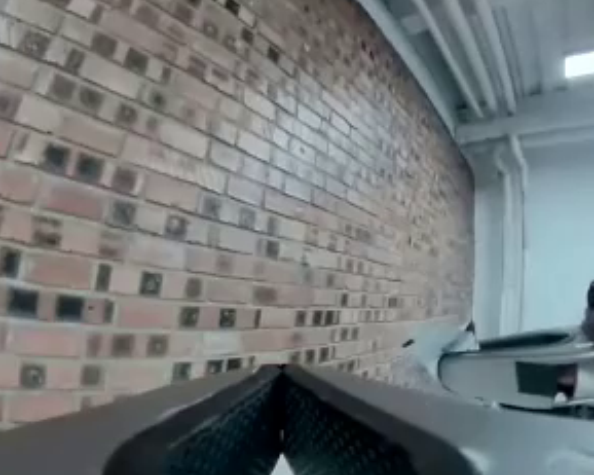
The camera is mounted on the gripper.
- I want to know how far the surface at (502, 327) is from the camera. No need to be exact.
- 2.35 m
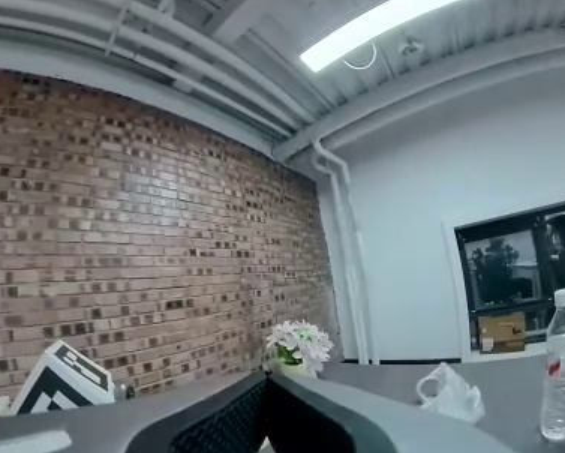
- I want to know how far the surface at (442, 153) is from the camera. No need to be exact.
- 1.96 m
